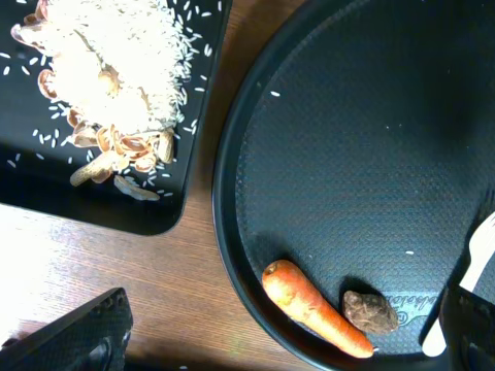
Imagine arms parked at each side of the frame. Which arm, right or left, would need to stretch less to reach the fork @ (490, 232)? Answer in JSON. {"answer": "right"}
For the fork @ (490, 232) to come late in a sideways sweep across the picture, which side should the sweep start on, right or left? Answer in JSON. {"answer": "left"}
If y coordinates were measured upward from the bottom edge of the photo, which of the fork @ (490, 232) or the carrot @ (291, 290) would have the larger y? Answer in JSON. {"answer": "the fork"}
